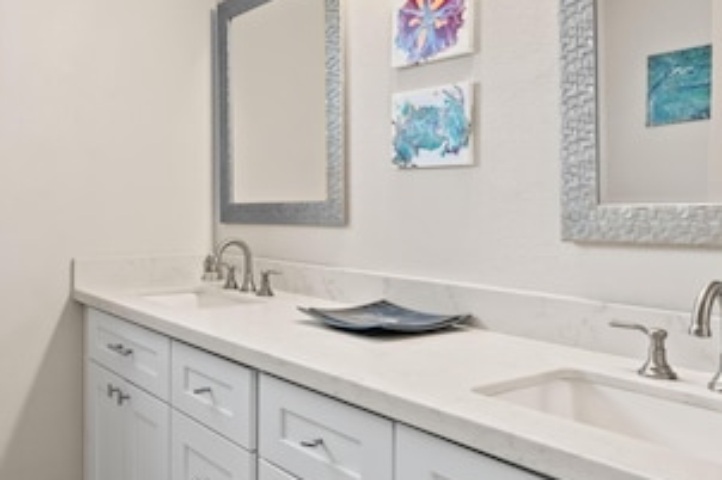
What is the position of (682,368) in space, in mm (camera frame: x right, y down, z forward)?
(558, 232, 1370)

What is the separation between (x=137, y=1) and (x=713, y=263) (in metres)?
1.93

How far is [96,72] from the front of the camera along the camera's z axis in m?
2.15

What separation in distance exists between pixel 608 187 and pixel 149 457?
134 cm

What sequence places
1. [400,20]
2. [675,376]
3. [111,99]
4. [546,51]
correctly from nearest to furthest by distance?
[675,376] < [546,51] < [400,20] < [111,99]

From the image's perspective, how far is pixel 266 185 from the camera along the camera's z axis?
229 cm

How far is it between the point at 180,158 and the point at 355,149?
2.55 ft

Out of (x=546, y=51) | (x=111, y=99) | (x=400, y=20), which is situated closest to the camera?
(x=546, y=51)

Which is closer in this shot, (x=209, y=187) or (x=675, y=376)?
(x=675, y=376)

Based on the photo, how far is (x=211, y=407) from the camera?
4.99ft

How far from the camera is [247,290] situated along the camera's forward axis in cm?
225

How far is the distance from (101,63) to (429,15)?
1.17 meters

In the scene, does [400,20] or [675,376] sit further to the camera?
[400,20]

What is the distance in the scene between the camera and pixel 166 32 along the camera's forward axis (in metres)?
2.35

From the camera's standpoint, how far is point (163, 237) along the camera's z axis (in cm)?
236

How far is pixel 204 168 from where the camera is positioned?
247 cm

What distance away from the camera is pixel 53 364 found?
210 cm

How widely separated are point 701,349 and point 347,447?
658 mm

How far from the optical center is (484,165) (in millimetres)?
1665

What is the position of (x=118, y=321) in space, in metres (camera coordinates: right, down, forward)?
(-0.76, 0.26, 1.93)

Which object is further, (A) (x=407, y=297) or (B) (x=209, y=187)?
(B) (x=209, y=187)

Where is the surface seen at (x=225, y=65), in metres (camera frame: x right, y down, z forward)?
(-0.53, -0.68, 2.44)

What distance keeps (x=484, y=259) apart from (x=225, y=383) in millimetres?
688
